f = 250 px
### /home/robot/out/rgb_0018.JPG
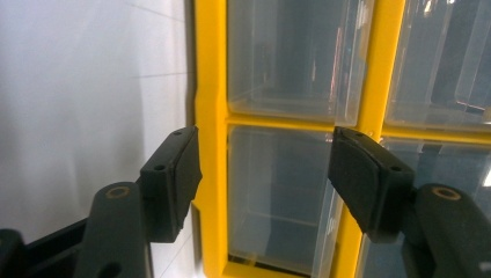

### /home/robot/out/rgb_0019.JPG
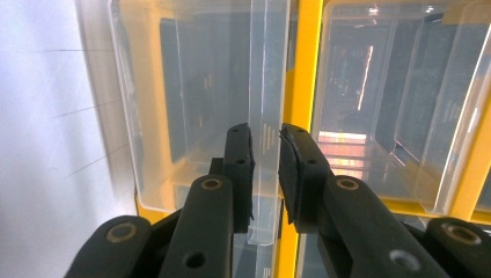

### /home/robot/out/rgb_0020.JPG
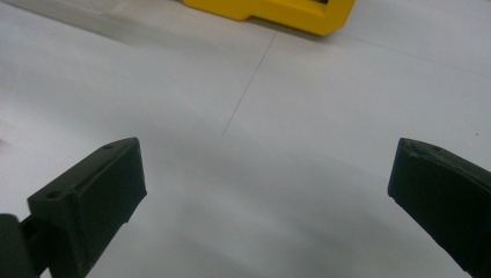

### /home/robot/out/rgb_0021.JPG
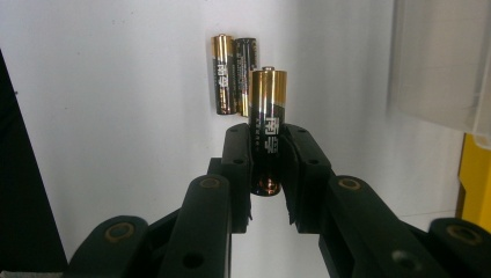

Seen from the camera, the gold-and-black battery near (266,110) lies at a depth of 8.6 centimetres.
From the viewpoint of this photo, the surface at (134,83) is 16.7 centimetres away.
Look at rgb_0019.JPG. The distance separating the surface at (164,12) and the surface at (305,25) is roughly 8.3 centimetres.
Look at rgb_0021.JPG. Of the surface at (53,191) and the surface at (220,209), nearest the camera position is the surface at (220,209).
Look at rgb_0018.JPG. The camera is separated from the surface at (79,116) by 9.1 centimetres.
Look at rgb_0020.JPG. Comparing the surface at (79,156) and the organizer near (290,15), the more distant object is the organizer near (290,15).
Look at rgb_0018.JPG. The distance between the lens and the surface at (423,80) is 14.1 centimetres.
